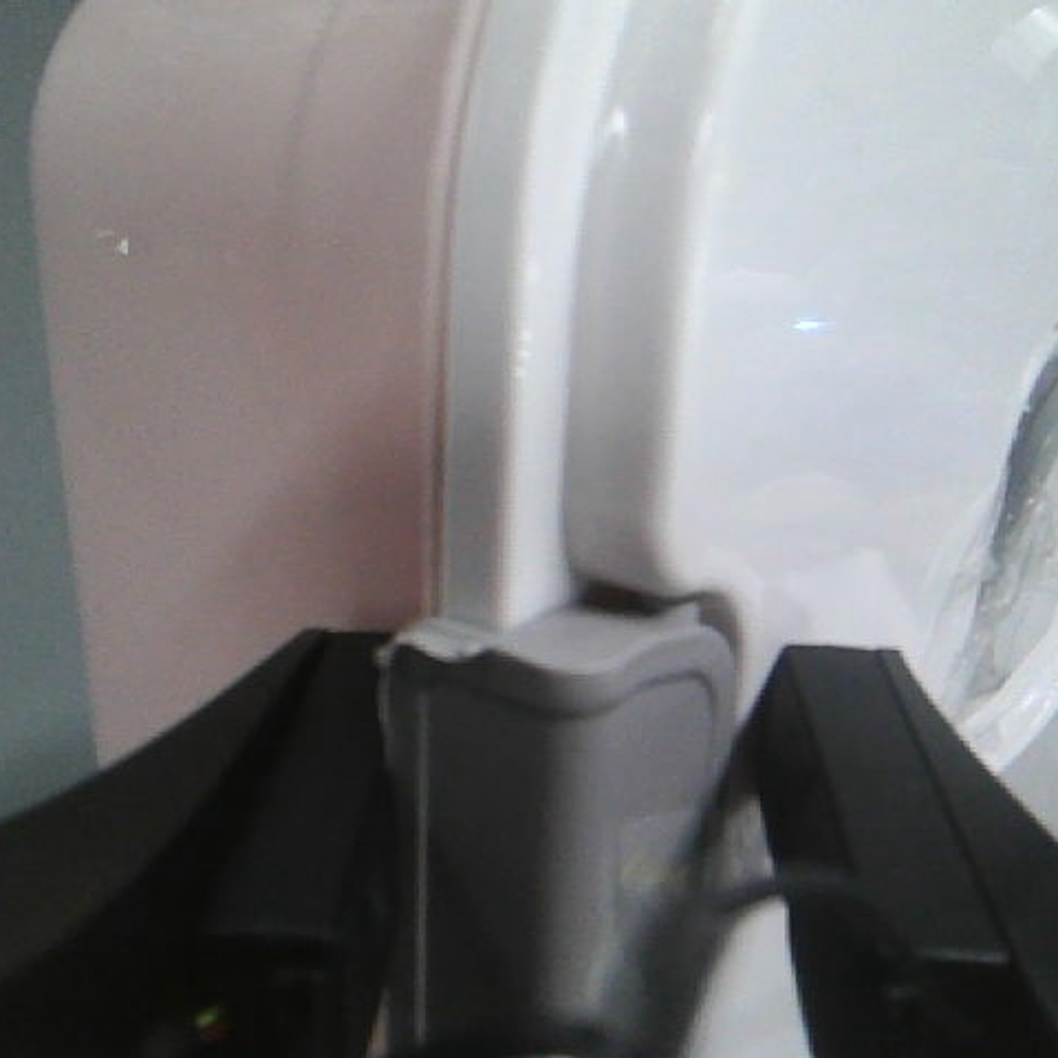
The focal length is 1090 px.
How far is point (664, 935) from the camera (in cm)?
11.4
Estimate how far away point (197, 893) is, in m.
0.08
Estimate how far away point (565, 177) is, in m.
0.09
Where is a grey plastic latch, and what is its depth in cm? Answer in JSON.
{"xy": [558, 743], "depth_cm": 9.0}
